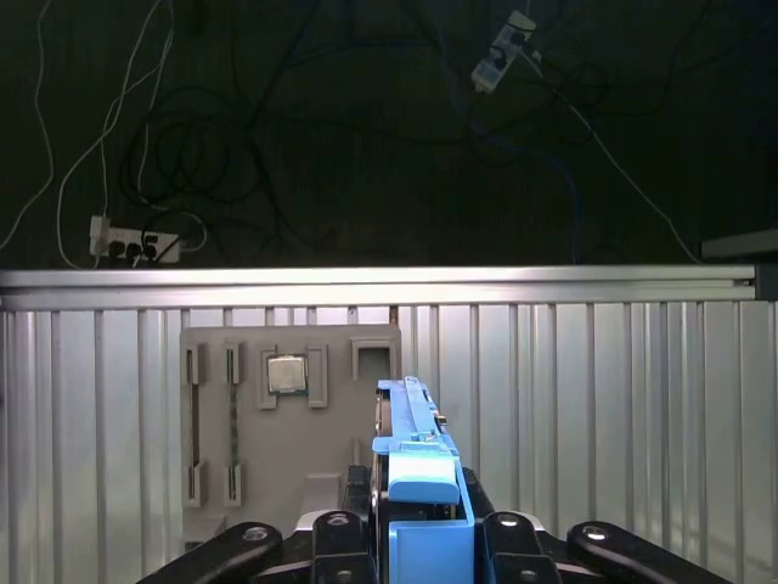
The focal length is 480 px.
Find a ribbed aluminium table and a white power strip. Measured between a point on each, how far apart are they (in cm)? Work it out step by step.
Ribbed aluminium table: at (609, 402), depth ≈ 48.1 cm
White power strip: at (128, 243), depth ≈ 124.7 cm
Offset across the image ≈ 93.6 cm
Depth offset = 124.7 - 48.1 = 76.6 cm
Distance = √(offset across the image² + depth offset²) = √(93.6² + 76.6²) = 120.9 cm
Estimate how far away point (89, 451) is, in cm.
44.7
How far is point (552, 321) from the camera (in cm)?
47.9
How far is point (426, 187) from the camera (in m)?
1.298
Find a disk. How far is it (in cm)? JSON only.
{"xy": [413, 444], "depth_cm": 13.9}
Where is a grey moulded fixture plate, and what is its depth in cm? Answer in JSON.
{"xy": [280, 453], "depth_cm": 45.1}
